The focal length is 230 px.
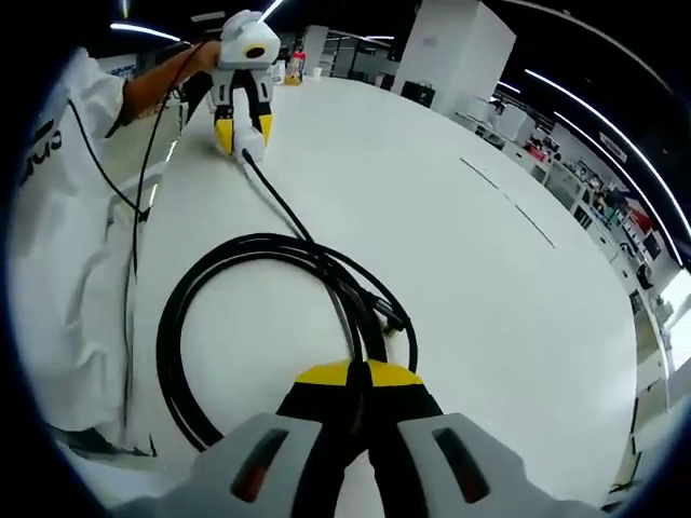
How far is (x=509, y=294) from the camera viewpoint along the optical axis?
0.200 meters

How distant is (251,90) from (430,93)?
303.8cm

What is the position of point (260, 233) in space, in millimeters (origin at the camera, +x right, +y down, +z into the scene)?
(-74, -22, 160)

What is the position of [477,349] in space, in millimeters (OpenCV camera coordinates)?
(93, 67, 151)

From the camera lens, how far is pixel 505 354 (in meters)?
0.152

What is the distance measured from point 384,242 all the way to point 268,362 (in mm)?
138

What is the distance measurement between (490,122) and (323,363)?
3094 millimetres

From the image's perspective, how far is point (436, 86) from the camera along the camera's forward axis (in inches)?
88.06

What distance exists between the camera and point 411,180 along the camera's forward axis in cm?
30.0

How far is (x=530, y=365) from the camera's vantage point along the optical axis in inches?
5.84

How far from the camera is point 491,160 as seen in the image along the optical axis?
0.599 meters

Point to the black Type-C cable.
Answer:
[270,282]

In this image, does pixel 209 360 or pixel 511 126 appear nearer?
pixel 209 360

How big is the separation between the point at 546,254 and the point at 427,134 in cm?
44.5

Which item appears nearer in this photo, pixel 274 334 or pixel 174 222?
pixel 274 334

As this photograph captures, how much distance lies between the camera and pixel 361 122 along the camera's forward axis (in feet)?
1.522

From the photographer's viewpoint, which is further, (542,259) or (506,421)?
(542,259)

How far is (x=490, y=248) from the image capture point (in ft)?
0.800
